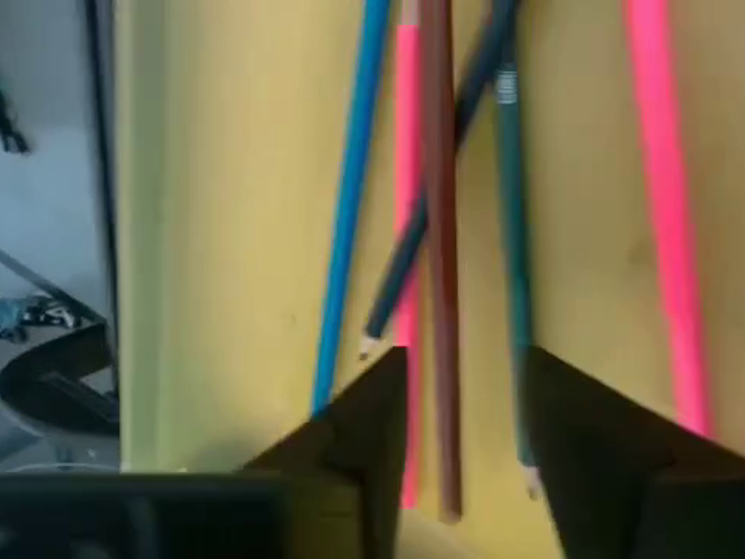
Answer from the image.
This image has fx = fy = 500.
Query: How much distance separates the camera from the brown pencil at (441, 311) in meters? Tell me briefly.
Result: Around 0.150m.
